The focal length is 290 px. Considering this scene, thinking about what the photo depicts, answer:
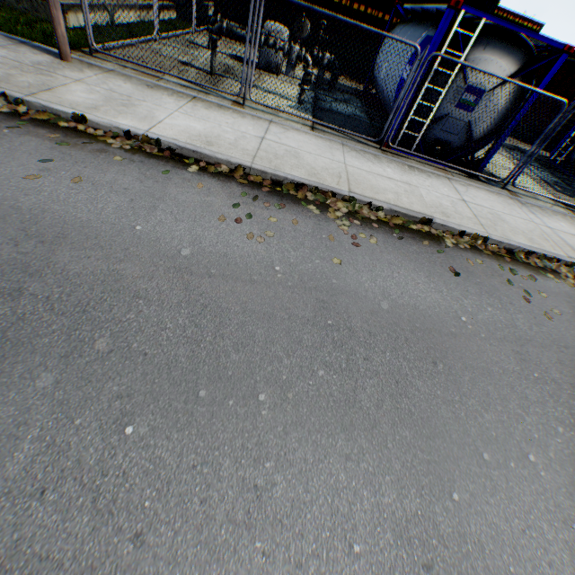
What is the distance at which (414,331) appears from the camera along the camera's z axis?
11.6 feet

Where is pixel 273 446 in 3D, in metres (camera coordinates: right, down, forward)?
(-0.11, 1.25, 2.26)

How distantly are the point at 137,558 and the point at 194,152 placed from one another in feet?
17.2

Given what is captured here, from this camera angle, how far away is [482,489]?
244 centimetres

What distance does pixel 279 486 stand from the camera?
6.84ft

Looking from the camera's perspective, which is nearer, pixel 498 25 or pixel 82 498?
pixel 82 498

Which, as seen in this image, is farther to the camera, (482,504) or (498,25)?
(498,25)

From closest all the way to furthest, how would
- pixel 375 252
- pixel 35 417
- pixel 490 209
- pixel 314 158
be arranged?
pixel 35 417
pixel 375 252
pixel 314 158
pixel 490 209

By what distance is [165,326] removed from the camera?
8.96 feet

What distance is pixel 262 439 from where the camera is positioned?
2268 millimetres

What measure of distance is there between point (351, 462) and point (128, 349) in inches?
82.4

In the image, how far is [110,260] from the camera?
10.2 feet

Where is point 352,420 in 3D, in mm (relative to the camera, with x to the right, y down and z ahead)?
(581, 1189, 2562)

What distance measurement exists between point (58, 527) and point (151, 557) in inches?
22.1

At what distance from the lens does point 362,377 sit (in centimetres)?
290

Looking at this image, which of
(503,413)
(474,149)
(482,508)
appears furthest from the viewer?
(474,149)

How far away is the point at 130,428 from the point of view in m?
2.10

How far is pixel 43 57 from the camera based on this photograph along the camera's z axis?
6094mm

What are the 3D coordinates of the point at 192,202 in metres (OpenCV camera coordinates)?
(-1.39, -1.25, 4.23)

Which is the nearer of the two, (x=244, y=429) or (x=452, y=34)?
(x=244, y=429)

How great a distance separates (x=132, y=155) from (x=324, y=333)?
425 centimetres

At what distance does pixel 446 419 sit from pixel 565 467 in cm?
122

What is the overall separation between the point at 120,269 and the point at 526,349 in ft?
16.9
